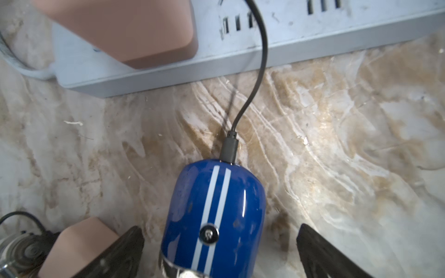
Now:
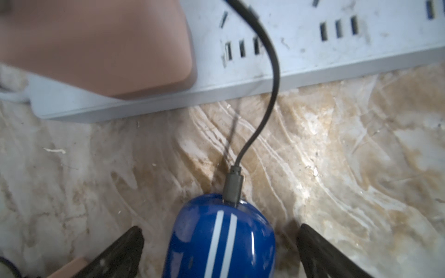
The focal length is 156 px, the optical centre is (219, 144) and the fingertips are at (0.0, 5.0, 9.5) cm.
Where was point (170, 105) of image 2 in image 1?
[174, 80]
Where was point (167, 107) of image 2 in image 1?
[172, 82]
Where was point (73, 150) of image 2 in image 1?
[89, 123]
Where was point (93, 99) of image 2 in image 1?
[109, 70]
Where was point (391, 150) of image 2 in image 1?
[376, 120]
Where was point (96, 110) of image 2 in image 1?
[112, 80]
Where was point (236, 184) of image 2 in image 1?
[232, 146]
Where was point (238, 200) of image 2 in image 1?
[234, 160]
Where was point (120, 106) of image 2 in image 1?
[132, 77]
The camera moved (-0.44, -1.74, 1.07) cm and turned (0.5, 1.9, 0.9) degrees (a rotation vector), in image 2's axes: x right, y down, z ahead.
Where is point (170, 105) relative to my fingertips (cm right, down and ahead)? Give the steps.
Same point in image 1: (174, 80)
Lens distortion: small
Without the rotation = (174, 80) rotated by (-0.5, -1.9, -0.9) degrees = (168, 82)
Shift in y = 82 − 105 = -23 px
Pixels from centre = 82 − 144 = -62 px
Depth = (focal length × move down − pixels from centre × move ahead) ÷ shift = (156 × (-1.74) − (-62) × 1.07) ÷ (-23) = (-271.44 − (-66.34)) ÷ (-23) = -205.1 ÷ (-23) = 8.9 cm
Right of the camera = (x − centre x) × depth ÷ focal length = (170 − 219) × 8.9 ÷ 156 = -2.8 cm
Down from the camera = (y − centre y) × depth ÷ focal length = (105 − 144) × 8.9 ÷ 156 = -2.2 cm
Offset = (right, down, depth) − fingertips = (-2.8, -2.2, 8.9) − (0.0, 5.0, 9.5) = (-2.8, -7.2, -0.6) cm
Would the fingertips close on that exact spot? no
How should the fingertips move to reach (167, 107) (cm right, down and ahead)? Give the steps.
Same point in image 1: (172, 82)
Lens distortion: small
Without the rotation = (172, 82) rotated by (-0.5, -1.9, -0.9) degrees = (166, 84)
Shift in y = 84 − 107 = -23 px
Pixels from centre = 84 − 144 = -60 px
Depth = (focal length × move down − pixels from centre × move ahead) ÷ shift = (156 × (-1.74) − (-60) × 1.07) ÷ (-23) = (-271.44 − (-64.2)) ÷ (-23) = -207.24 ÷ (-23) = 9.0 cm
Right of the camera = (x − centre x) × depth ÷ focal length = (167 − 219) × 9.0 ÷ 156 = -3.0 cm
Down from the camera = (y − centre y) × depth ÷ focal length = (107 − 144) × 9.0 ÷ 156 = -2.1 cm
Offset = (right, down, depth) − fingertips = (-3.0, -2.1, 9.0) − (0.0, 5.0, 9.5) = (-3.0, -7.1, -0.5) cm
Would the fingertips close on that exact spot? no
